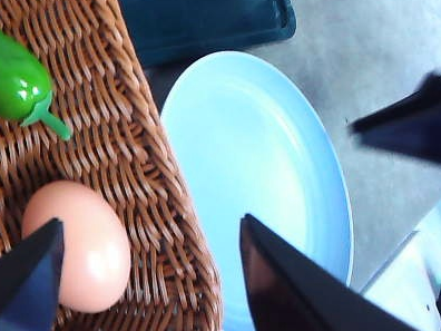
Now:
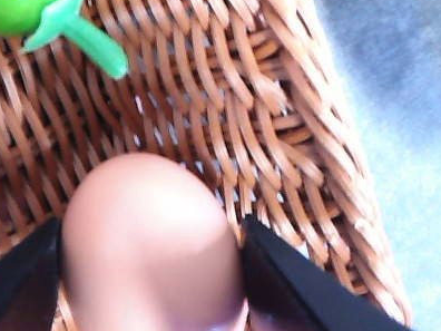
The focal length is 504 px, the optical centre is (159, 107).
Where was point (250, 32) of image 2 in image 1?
[129, 123]
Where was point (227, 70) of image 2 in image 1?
[119, 142]
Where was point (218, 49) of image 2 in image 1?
[114, 132]
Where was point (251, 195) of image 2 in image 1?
[133, 213]
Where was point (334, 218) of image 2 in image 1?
[174, 217]
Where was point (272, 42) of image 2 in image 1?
[139, 126]
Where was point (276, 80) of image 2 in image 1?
[142, 146]
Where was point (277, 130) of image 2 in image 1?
[145, 172]
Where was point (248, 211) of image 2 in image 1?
[132, 221]
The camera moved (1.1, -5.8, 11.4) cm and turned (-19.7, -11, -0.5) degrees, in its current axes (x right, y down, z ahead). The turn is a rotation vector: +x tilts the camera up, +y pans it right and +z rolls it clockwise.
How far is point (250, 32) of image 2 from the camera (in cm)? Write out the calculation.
Same point in image 1: (129, 123)
Lens distortion: small
Without the rotation = (129, 123) rotated by (19.7, 11, 0.5) degrees = (229, -57)
Shift in y = -57 - 32 = -89 px
Pixels from centre = -57 - 107 = -164 px
Depth = (focal length × move down - pixels from centre × move ahead) / shift = (504 × (-5.8) - (-164) × 11.4) / (-89) = (-2923.2 - (-1869.6)) / (-89) = -1053.6 / (-89) = 11.8 cm
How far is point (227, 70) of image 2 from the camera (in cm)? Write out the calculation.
Same point in image 1: (119, 142)
Lens distortion: small
Without the rotation = (119, 142) rotated by (19.7, 11, 0.5) degrees = (218, -36)
Shift in y = -36 - 70 = -106 px
Pixels from centre = -36 - 107 = -143 px
Depth = (focal length × move down - pixels from centre × move ahead) / shift = (504 × (-5.8) - (-143) × 11.4) / (-106) = (-2923.2 - (-1630.2)) / (-106) = -1293 / (-106) = 12.2 cm
